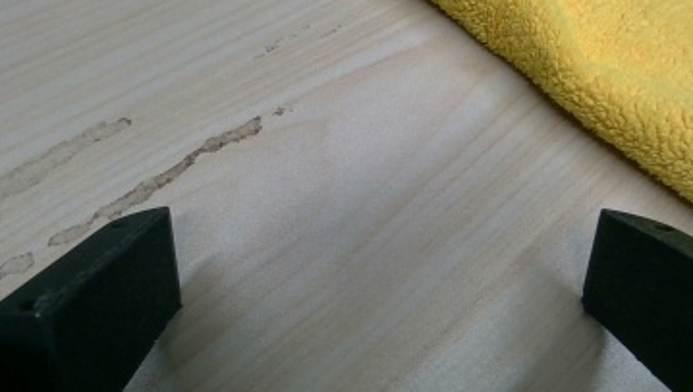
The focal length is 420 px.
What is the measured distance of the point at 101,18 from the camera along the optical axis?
0.136 meters

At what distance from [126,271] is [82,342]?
0.043 ft

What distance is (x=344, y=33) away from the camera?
0.134 m

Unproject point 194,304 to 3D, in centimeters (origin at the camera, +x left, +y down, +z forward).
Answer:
(3.5, 2.5, 9.5)

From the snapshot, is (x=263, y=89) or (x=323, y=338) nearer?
(x=323, y=338)

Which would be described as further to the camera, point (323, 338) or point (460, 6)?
point (460, 6)

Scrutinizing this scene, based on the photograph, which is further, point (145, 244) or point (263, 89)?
point (263, 89)

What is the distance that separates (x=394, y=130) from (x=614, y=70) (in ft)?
0.210

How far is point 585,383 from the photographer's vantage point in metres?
0.089

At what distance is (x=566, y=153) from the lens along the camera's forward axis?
115 millimetres

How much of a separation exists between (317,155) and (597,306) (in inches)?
2.97

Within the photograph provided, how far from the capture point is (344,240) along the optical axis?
102mm

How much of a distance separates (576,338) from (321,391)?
5.7 cm

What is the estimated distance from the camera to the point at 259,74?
12.6 cm

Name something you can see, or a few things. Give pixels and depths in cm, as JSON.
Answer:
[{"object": "cloth", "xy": [647, 70], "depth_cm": 11.8}]

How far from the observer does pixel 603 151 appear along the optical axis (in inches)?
4.55

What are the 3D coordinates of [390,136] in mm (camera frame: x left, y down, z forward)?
(-12, -17, 116)

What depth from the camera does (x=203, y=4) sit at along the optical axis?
14.0cm
